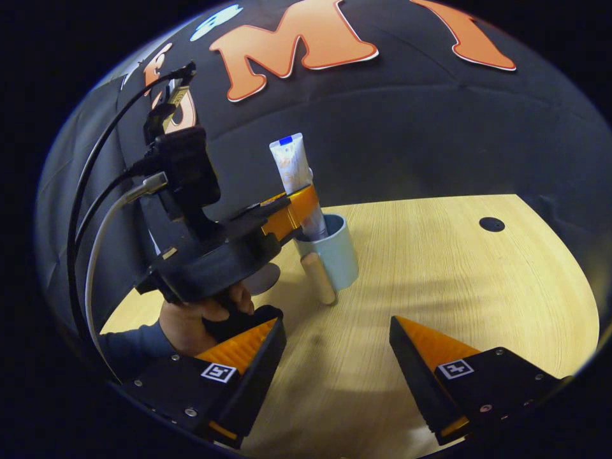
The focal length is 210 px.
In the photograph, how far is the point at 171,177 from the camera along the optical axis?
0.111 m

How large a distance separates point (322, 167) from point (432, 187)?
0.266 m

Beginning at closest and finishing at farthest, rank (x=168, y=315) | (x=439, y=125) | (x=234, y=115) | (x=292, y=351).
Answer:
(x=168, y=315) → (x=292, y=351) → (x=439, y=125) → (x=234, y=115)

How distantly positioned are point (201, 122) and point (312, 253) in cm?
55.0

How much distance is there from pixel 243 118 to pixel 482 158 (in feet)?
1.860

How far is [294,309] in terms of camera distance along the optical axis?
26.6cm

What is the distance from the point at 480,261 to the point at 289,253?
0.334 m

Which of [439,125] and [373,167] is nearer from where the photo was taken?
[439,125]

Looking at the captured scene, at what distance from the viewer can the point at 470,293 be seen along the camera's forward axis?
0.620 feet

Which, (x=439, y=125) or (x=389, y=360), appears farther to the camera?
(x=439, y=125)

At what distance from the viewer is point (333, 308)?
24.8cm

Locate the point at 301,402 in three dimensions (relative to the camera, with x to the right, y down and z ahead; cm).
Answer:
(-1.1, 19.1, 13.8)

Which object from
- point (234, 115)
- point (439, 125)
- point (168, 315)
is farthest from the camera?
point (234, 115)

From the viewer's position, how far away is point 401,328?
112mm

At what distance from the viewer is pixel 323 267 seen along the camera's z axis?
0.236 meters

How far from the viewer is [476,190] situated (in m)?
0.370

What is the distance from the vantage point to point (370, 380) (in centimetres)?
14.3

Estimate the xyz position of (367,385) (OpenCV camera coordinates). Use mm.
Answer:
(54, 166, 139)

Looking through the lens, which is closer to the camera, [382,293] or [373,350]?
[373,350]

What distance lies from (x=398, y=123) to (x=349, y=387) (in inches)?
19.56

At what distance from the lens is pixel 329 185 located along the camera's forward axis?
512mm

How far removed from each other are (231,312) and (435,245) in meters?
0.312

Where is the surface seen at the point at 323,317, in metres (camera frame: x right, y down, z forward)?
(0.020, 0.124, 0.240)
